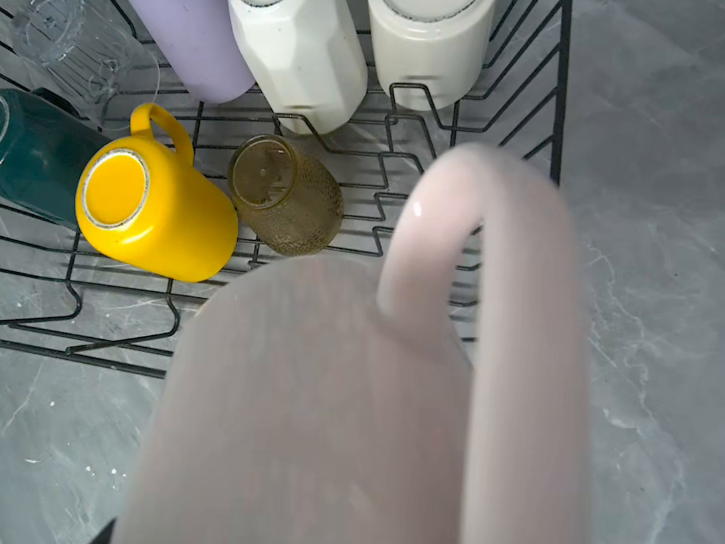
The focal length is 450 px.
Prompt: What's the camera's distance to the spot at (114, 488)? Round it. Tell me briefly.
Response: The spot at (114, 488) has a depth from the camera of 37 cm.

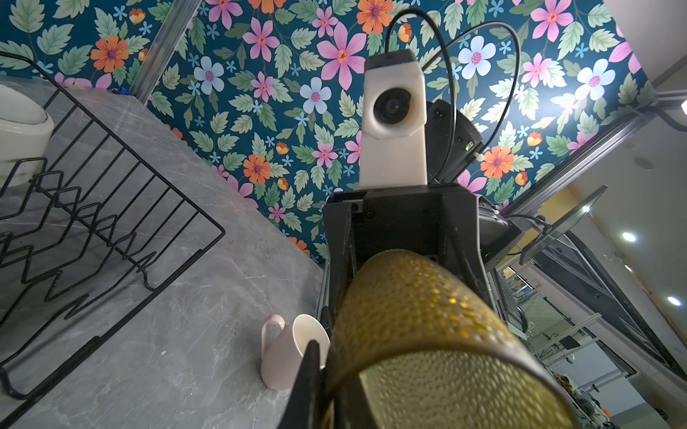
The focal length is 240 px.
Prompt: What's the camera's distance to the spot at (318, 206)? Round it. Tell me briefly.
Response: The spot at (318, 206) has a depth from the camera of 76 cm.

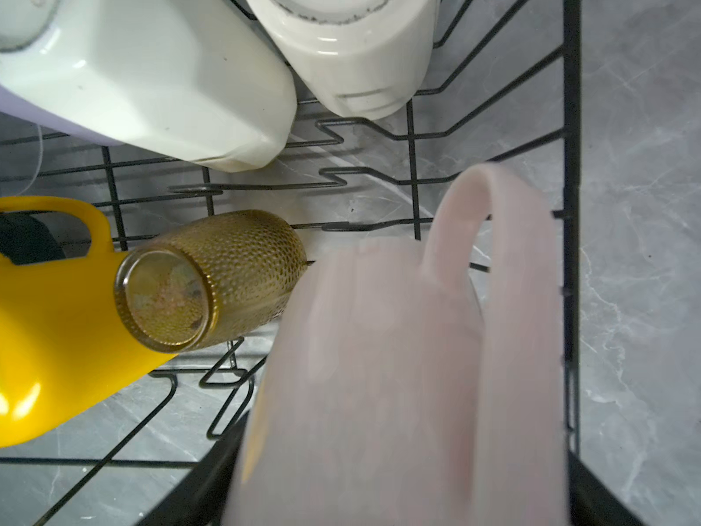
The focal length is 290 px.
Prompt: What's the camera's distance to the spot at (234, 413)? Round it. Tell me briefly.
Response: The spot at (234, 413) has a depth from the camera of 28 cm.

